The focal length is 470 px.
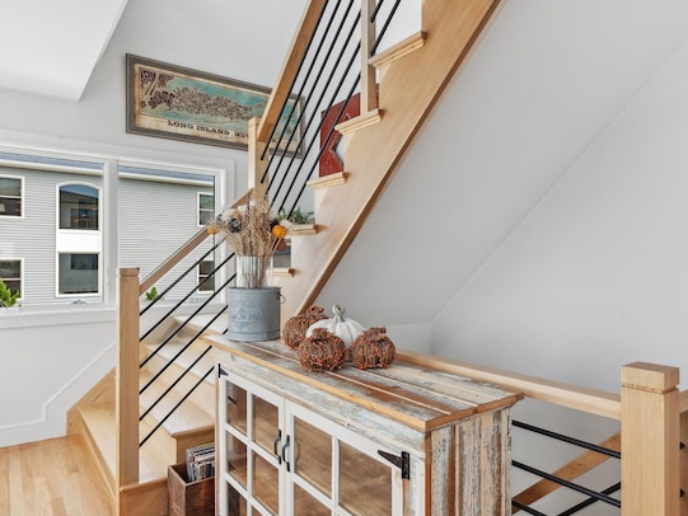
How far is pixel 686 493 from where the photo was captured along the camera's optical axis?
3.66 ft

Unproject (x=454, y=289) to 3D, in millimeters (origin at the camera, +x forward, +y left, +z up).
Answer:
(2624, -626, -176)

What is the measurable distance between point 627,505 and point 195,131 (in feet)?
11.9

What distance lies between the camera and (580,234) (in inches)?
84.0

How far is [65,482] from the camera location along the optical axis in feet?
8.17

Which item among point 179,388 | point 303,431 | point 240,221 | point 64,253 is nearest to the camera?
point 303,431

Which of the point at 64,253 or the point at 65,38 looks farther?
the point at 64,253

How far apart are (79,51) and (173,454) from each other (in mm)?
2205

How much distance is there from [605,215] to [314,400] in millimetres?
1562

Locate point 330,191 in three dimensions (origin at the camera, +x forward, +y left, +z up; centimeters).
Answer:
(181, 5, 26)

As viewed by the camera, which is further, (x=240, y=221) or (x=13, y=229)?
(x=13, y=229)

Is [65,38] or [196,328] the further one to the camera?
[196,328]

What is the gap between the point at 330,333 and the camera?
1.42 metres

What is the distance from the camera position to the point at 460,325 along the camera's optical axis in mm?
2682

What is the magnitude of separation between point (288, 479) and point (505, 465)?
2.13ft

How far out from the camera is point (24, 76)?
282 centimetres

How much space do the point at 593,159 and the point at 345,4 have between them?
3341mm

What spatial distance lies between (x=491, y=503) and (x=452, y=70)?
3.79 feet

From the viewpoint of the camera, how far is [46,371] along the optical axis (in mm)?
3155

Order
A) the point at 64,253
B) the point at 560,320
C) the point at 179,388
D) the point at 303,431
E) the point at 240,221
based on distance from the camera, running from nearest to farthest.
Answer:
the point at 303,431, the point at 240,221, the point at 560,320, the point at 179,388, the point at 64,253

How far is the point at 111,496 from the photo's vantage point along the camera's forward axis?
90.5 inches

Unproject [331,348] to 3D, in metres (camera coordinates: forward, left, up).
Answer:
(1.36, 0.04, -0.26)

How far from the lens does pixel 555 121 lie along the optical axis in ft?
5.85
